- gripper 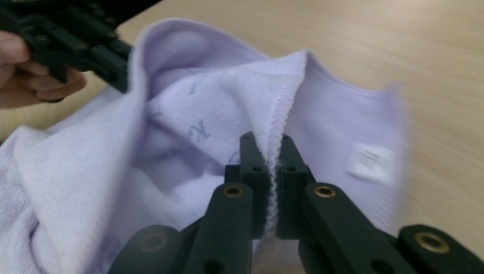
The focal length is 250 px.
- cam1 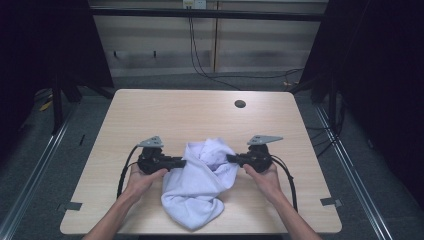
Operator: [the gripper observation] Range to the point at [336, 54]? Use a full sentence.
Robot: The range from the camera to the point at [336, 54] is 24.6 cm.
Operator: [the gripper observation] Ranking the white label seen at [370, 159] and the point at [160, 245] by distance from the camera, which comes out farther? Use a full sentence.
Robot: Between the white label seen at [370, 159] and the point at [160, 245], the greater distance from the camera belongs to the white label seen at [370, 159].
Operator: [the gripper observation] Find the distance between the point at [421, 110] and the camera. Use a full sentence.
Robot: The photo places the point at [421, 110] at a depth of 18.1 cm.
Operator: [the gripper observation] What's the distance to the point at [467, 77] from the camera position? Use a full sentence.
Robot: The depth at the point at [467, 77] is 18.6 cm.
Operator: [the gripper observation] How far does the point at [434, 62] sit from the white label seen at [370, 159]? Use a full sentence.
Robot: Going straight from the white label seen at [370, 159] to the point at [434, 62] covers 11.3 cm.
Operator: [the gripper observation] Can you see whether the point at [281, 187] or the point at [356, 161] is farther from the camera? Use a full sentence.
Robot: Between the point at [356, 161] and the point at [281, 187], the one that lies farther from the camera is the point at [356, 161].
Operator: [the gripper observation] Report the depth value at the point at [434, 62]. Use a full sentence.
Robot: The point at [434, 62] sits 20.5 cm from the camera.
